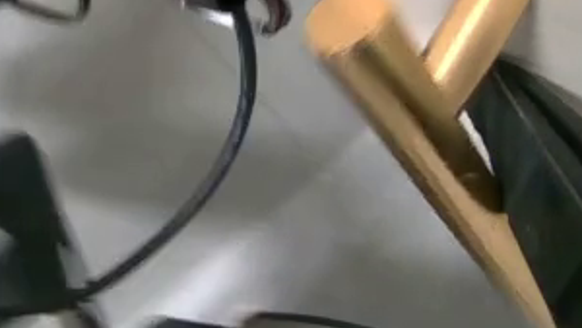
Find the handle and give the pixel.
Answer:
(427,105)

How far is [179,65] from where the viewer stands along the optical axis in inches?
27.04

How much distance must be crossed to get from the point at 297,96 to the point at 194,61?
155mm

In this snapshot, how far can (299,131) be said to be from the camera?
0.839 meters

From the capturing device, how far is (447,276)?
796mm

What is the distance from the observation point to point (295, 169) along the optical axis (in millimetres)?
901

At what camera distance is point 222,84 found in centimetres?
72.7

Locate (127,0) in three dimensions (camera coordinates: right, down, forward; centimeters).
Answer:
(-16.3, -16.3, 60.7)

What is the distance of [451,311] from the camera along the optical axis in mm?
777

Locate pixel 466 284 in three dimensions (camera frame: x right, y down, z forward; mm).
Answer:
(193, 133, 784)

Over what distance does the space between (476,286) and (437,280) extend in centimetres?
4.3

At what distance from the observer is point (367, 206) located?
2.887ft

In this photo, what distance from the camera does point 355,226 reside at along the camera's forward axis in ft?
2.878

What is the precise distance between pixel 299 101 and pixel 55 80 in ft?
0.995
